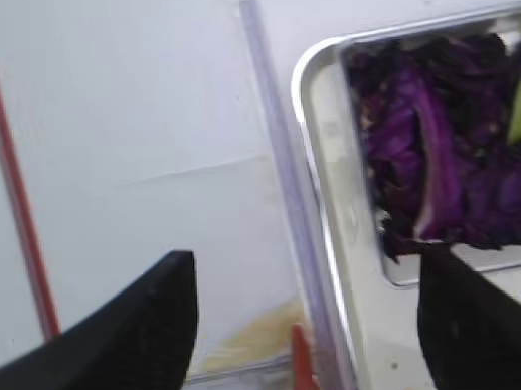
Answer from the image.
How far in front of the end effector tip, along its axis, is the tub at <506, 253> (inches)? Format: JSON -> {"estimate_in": 6.4}
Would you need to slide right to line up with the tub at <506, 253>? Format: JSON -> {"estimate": true}
